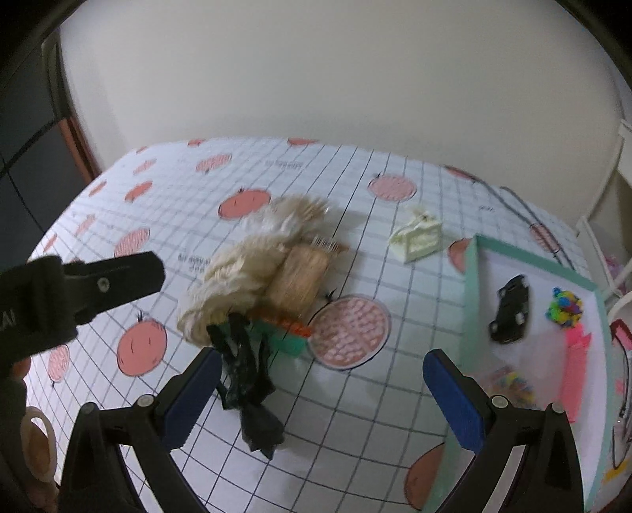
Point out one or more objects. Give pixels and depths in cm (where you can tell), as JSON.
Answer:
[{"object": "black crumpled plastic bag", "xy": [252, 390], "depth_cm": 14.1}, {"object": "black toy car", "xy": [509, 310], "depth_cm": 16.3}, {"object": "cream knitted cloth", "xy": [224, 287], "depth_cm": 14.7}, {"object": "tabletop", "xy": [355, 434], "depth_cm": 14.5}, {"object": "pink comb", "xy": [574, 371]}]

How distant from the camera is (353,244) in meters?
0.247

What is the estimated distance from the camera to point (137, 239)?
27.8cm

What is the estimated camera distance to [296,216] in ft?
0.710

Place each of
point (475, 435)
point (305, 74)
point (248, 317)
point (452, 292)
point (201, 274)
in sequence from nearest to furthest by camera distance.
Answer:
point (475, 435), point (248, 317), point (452, 292), point (201, 274), point (305, 74)

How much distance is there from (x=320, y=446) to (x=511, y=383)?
14.6 centimetres

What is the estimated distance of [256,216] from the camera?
9.01 inches

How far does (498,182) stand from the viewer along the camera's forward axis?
36.8 cm

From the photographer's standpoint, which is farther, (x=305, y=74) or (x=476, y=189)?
(x=305, y=74)

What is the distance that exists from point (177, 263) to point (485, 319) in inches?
12.84

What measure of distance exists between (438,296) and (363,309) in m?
0.073

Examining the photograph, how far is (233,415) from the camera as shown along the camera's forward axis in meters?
0.154

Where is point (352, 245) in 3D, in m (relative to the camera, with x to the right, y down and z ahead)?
(0.032, -0.034, 0.246)

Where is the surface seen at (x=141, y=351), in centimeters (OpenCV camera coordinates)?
(-17.5, 7.1, 18.2)

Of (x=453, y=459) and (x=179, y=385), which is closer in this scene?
(x=179, y=385)

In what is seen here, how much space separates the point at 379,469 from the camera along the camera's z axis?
0.417ft

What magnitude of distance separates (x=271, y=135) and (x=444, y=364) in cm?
56.0

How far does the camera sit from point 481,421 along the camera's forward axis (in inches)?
2.15
